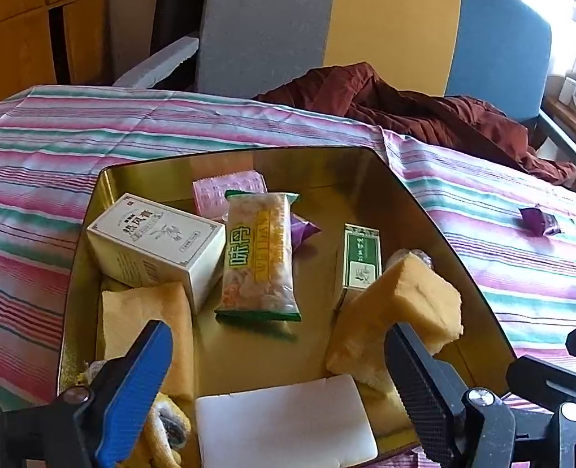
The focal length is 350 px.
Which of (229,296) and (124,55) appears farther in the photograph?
(124,55)

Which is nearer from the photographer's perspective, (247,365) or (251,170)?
(247,365)

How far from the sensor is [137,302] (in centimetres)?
20.7

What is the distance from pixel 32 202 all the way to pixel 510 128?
2.684 feet

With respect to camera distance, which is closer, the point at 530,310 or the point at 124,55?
the point at 530,310

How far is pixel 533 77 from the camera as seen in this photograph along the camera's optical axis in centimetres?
84.5

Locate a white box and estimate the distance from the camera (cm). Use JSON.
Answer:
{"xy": [154, 251], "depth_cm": 22.3}

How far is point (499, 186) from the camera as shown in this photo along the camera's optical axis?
1.499 ft

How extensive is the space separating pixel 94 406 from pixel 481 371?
0.250 m

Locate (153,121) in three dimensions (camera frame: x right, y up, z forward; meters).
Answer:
(-0.198, 0.166, 0.466)

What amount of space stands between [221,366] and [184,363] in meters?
0.038

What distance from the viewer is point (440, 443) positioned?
67 mm

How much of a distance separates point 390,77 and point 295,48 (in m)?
0.289

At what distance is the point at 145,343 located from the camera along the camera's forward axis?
0.096 metres

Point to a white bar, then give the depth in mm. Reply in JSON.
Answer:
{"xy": [285, 429], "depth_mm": 173}

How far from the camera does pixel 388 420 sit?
0.207 m

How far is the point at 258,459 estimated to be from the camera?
15.8 cm

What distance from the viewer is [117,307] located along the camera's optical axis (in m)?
0.201

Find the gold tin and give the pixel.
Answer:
(460, 282)

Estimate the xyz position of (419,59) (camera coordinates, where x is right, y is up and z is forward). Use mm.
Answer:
(391, 510, 877)
